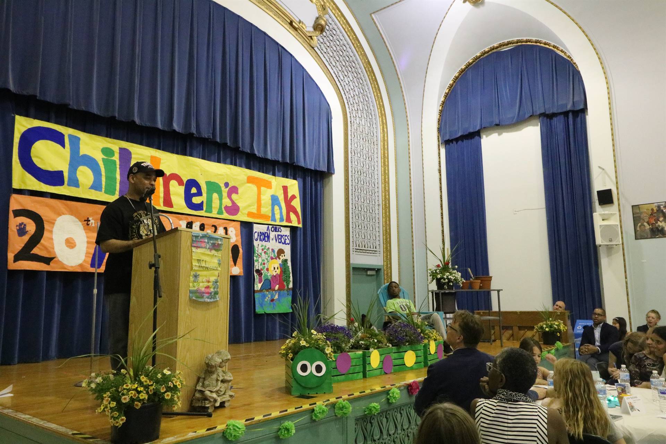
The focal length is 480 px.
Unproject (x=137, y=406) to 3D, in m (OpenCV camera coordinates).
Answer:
(-0.83, 0.78, 2.04)

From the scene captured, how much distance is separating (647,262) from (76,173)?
7.73 meters

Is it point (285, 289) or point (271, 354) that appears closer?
point (271, 354)

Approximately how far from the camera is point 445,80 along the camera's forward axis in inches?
376

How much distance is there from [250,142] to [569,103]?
5.31m

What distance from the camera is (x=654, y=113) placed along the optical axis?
7.15 metres

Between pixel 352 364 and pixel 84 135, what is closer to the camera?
pixel 352 364

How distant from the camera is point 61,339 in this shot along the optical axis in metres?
5.27

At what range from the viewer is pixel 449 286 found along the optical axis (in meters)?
7.39

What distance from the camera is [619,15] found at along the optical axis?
288 inches

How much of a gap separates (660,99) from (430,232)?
421 centimetres

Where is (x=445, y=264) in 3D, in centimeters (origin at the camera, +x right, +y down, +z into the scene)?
(173, 66, 744)

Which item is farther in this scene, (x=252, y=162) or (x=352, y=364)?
(x=252, y=162)

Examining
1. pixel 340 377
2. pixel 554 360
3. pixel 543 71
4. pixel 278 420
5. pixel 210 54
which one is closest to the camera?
pixel 278 420

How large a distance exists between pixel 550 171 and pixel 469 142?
165cm

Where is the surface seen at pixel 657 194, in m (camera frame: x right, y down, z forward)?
(4.73, -0.41, 7.04)

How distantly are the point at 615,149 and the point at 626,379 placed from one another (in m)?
5.31

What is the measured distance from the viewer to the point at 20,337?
16.3ft

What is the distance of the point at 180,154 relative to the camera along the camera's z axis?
262 inches

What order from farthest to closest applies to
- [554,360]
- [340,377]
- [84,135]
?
[84,135], [554,360], [340,377]

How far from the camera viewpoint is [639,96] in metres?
7.30

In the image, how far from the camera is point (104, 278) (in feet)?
9.44

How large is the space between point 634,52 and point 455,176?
3.47m
